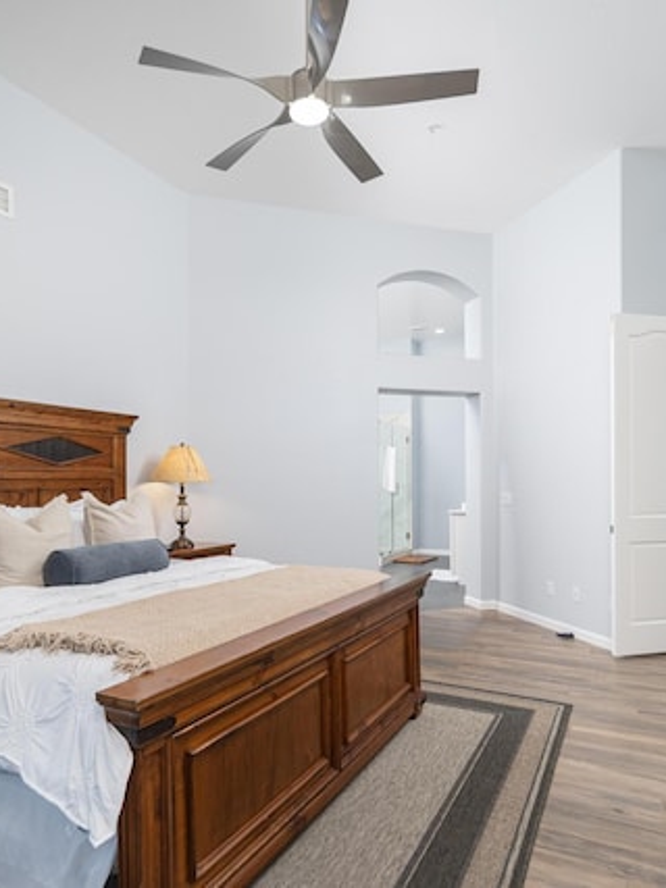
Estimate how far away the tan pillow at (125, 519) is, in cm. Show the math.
Edges: (83, 518), (155, 518)
Actual size ~ 36.9 cm
Size in pixels = 155 - 83 = 72 px
Focal length ~ 650 px
Distance from the camera = focal length * actual size / size in pixels = 650 * 36.9 / 72 = 333.1 cm
